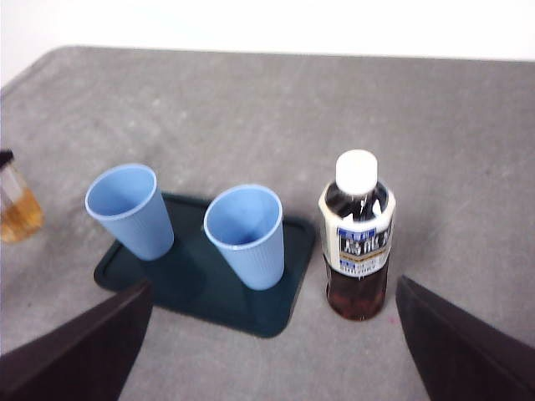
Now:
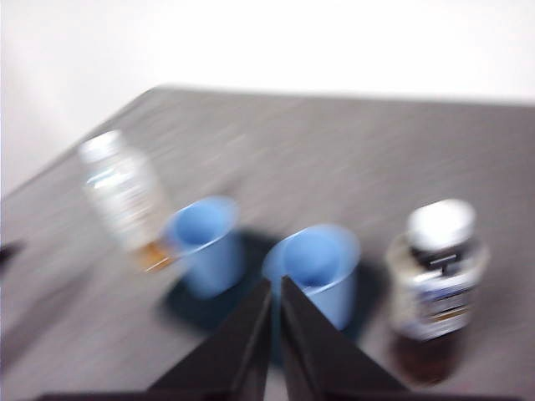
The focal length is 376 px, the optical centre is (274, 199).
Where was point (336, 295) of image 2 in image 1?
[269, 248]
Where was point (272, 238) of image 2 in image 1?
[203, 202]
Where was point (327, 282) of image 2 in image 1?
[260, 237]
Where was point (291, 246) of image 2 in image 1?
[219, 206]
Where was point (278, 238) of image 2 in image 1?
[209, 201]
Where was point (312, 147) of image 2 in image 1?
[238, 106]
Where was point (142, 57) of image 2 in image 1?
[41, 13]
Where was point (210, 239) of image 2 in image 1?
[132, 208]
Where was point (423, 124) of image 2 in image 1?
[345, 77]
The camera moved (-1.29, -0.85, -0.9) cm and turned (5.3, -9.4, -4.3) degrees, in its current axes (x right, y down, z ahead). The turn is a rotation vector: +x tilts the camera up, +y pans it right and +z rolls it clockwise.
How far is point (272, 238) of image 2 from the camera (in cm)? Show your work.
In image 1: (203, 202)
Lens distortion: small
Without the rotation = (203, 202) rotated by (-5.3, 9.4, 4.3) degrees = (264, 234)
Parallax in x = 264 - 272 = -8 px, too small to triangulate
Depth by eye ≈ 56.0 cm
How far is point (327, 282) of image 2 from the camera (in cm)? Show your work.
In image 1: (260, 237)
Lens distortion: small
Without the rotation = (260, 237) rotated by (-5.3, 9.4, 4.3) degrees = (318, 274)
Parallax in x = 318 - 327 = -9 px, too small to triangulate
Depth by eye ≈ 44.8 cm
